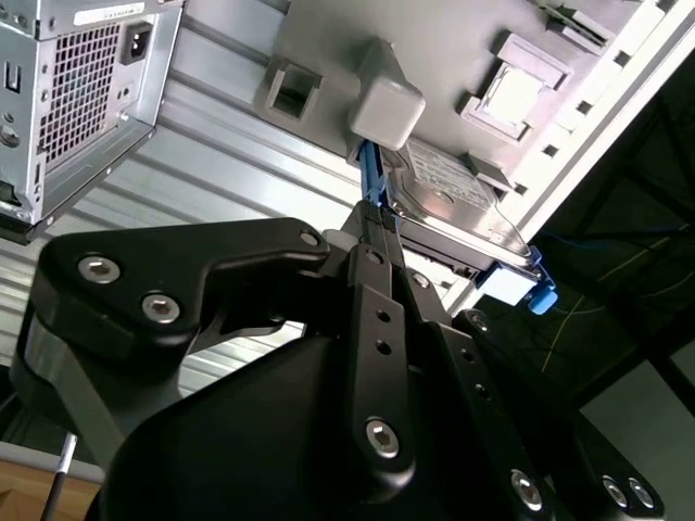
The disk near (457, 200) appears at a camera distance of 0.263 m.
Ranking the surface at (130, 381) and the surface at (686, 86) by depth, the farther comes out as the surface at (686, 86).
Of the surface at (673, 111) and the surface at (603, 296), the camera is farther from the surface at (603, 296).
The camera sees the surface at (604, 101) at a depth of 0.338 m.
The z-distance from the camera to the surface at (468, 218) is 0.247 m.
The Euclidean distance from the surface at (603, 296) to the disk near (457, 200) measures 1.456 m.
